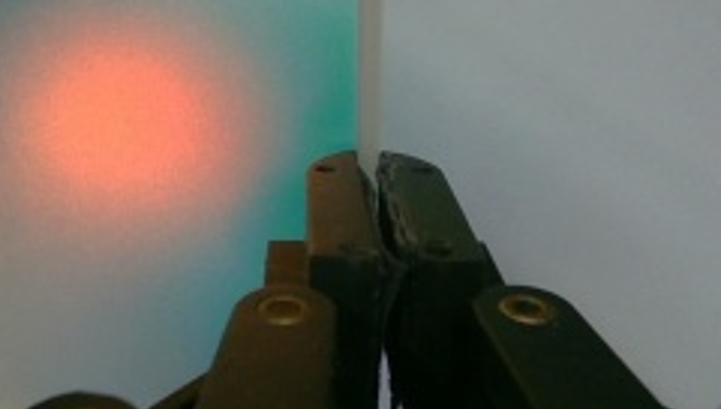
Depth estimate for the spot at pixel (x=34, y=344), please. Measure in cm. 15 centimetres.
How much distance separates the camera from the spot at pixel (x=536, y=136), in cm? 21 centimetres.
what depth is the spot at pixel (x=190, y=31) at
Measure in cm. 12 centimetres.
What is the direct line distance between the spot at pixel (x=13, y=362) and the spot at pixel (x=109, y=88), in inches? 3 inches.
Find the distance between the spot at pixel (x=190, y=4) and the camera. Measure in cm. 12 centimetres.
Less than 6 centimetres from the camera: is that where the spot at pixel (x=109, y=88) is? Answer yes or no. No.
